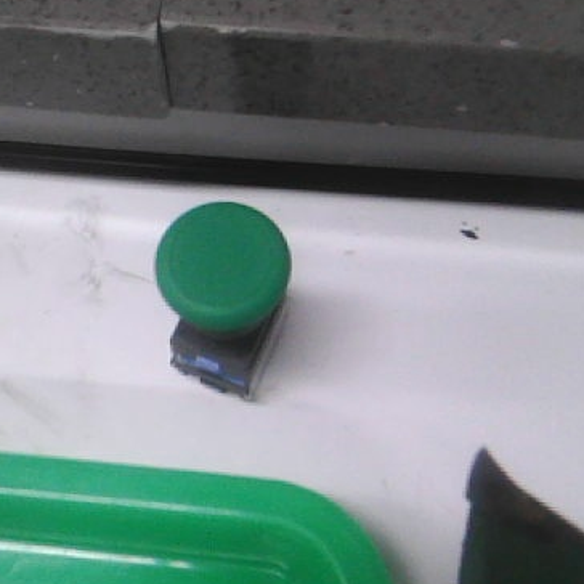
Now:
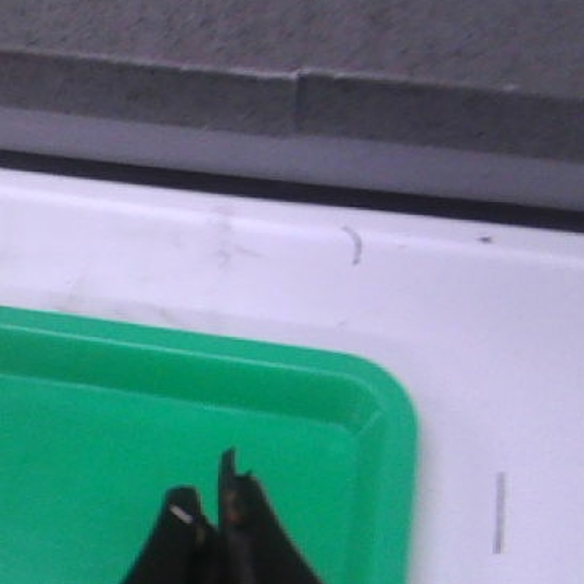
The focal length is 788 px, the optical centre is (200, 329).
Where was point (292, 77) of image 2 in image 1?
[149, 36]
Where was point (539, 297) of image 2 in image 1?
[547, 328]
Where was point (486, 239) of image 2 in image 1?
[471, 233]
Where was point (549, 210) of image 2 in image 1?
[560, 180]
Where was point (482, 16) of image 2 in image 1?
out of view
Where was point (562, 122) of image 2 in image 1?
out of view
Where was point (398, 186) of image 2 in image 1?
[340, 157]
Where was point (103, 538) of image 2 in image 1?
out of view
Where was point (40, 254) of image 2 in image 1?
out of view
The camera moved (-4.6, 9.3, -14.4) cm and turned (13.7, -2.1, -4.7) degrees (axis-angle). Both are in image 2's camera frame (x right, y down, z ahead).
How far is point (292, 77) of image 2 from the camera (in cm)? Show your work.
Same point in image 1: (149, 36)
Lens distortion: small
With the camera's turn undone = (149, 36) rotated by (-13.7, 2.1, 4.7) degrees = (195, 235)
Parallax in y = 235 − 77 = 158 px
Pixels from centre = 235 − 329 = -94 px
Depth = (focal length × move down − pixels from centre × move ahead) / parallax = (788 × 9.3 − (-94) × (-14.4)) / 158 = (7328.4 − 1353.6) / 158 = 5974.8 / 158 = 37.8 cm
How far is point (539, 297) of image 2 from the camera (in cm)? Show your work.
Same point in image 1: (547, 328)
Lens distortion: small
With the camera's turn undone = (547, 328) rotated by (-13.7, 2.1, 4.7) degrees = (585, 553)
Parallax in y = 553 − 297 = 256 px
Pixels from centre = 553 − 329 = 224 px
Depth = (focal length × move down − pixels from centre × move ahead) / parallax = (788 × 9.3 − 224 × (-14.4)) / 256 = (7328.4 − (-3225.6)) / 256 = 10554 / 256 = 41.2 cm
